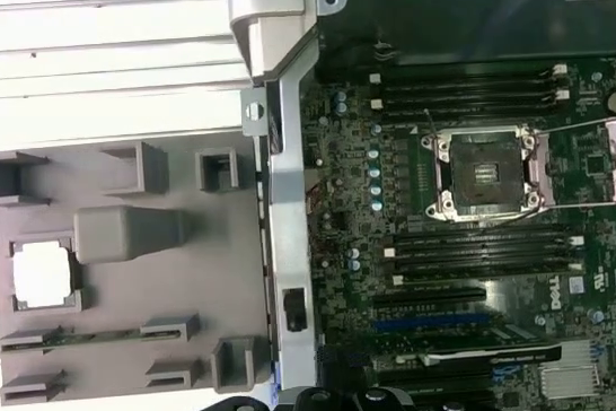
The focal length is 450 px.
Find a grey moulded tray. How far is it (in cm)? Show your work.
Pixel: (151, 289)
Opposite edges: (112, 142), (133, 393)
Size in the image = √((133 − 112)² + (393 − 142)²) = 252 px
Actual size ≈ 20.2 cm
Depth = focal length × actual size ÷ size in the image = 450 × 20.2 ÷ 252 = 36.1 cm
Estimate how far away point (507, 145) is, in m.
0.361
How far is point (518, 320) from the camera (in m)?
0.359
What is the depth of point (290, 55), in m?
0.218
